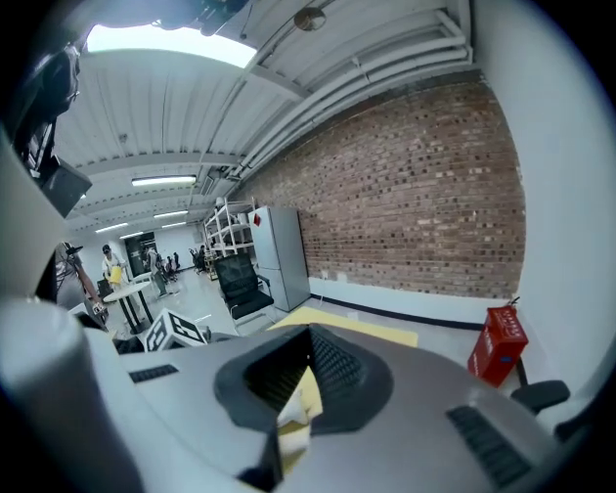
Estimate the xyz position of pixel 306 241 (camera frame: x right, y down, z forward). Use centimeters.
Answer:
(-2.2, -8.0, 219.5)

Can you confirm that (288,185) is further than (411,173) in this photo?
Yes

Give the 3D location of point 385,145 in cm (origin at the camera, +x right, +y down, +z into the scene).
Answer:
(76.4, -100.7, 119.8)

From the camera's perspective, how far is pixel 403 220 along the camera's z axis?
1.278 meters

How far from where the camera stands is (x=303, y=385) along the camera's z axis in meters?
0.337

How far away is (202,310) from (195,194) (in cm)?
313.5

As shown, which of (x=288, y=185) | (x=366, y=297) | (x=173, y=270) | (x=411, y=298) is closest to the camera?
(x=411, y=298)

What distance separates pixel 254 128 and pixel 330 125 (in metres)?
1.198

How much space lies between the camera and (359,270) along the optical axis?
1.713 meters

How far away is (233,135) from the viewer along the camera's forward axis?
1895 mm

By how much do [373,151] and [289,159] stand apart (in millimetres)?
1263

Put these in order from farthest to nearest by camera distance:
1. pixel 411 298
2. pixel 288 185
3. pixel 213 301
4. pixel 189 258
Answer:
pixel 189 258, pixel 213 301, pixel 288 185, pixel 411 298

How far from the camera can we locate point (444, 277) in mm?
1089

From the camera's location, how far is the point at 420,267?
1238mm

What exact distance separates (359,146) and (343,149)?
191 millimetres

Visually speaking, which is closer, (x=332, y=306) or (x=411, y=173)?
(x=411, y=173)

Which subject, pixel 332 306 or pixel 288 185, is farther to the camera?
pixel 288 185

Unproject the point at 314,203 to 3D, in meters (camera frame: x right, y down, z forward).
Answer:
(0.085, -0.575, 1.950)

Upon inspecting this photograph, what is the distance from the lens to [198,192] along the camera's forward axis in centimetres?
343.1

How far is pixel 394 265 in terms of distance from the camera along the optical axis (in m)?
1.420

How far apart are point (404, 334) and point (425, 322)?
4.240 feet

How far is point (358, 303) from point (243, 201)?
270.2 cm

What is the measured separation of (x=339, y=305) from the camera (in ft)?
6.458
